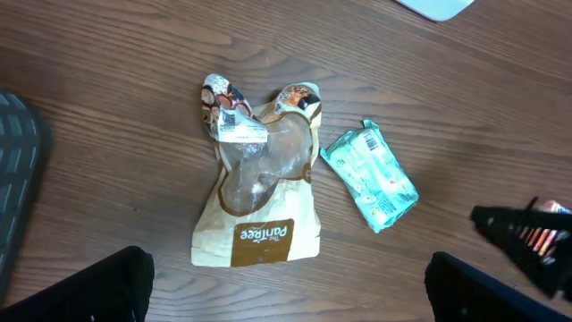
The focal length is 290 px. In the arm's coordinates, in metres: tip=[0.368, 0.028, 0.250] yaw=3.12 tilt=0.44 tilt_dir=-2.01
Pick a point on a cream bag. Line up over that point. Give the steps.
Cream bag: pixel (259, 206)
Spot straight below the gripper: (247, 182)
Error right in the picture ≈ 0.014 m
Error up in the picture ≈ -0.026 m
Picture right, in the arm's axes = (cos(yaw), sin(yaw)) = (cos(3.12), sin(3.12)) = (-1.000, 0.022)
Picture up, in the arm's axes = (-sin(yaw), cos(yaw)) = (-0.022, -1.000)
Move = error right × picture right + error up × picture up = 0.014 × (-1.000, 0.022) + (-0.026) × (-0.022, -1.000) = (-0.013, 0.026) m
Target = tip + move = (0.368, 0.028) + (-0.013, 0.026) = (0.355, 0.054) m
Length of the move = √((-0.013)² + 0.026²) = 0.029 m
Already lined up (within 0.02 m)? 0.029 ≥ 0.02, so no
